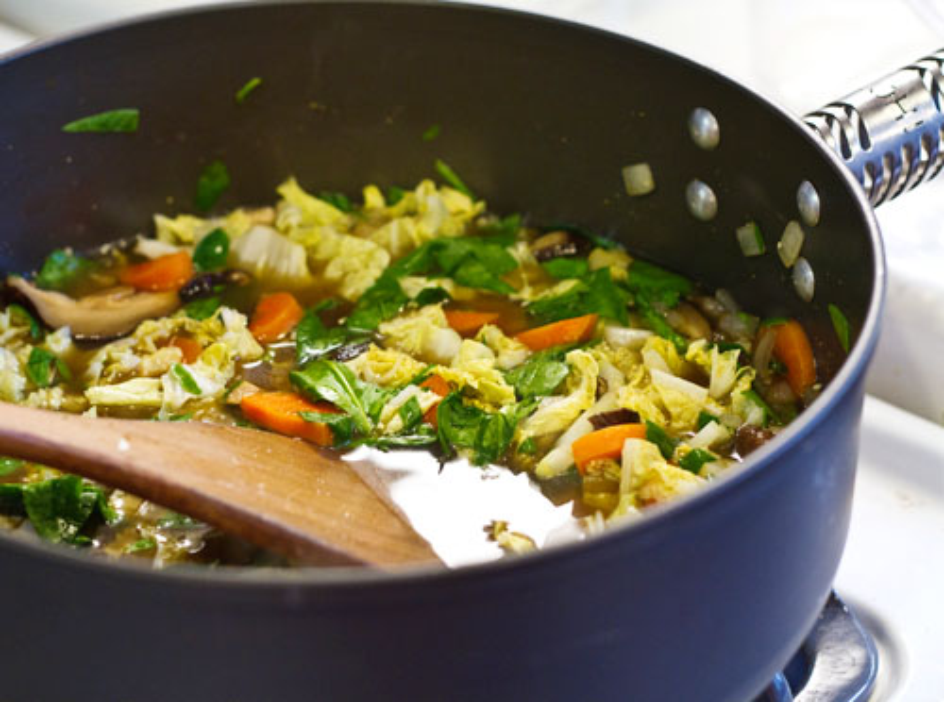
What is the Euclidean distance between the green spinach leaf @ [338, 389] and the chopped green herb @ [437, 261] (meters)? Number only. 0.083
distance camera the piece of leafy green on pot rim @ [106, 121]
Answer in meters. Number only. 0.632
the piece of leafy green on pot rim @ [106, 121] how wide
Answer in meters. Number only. 0.007
